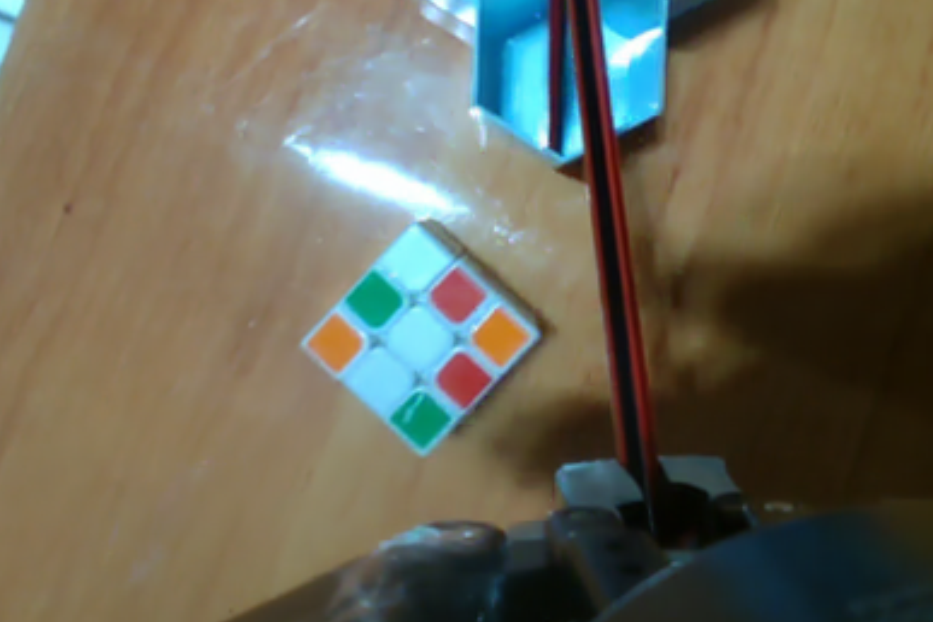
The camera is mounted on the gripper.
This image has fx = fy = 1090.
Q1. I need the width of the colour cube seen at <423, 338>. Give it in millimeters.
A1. about 58 mm

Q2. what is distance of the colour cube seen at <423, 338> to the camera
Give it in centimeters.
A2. about 35 cm

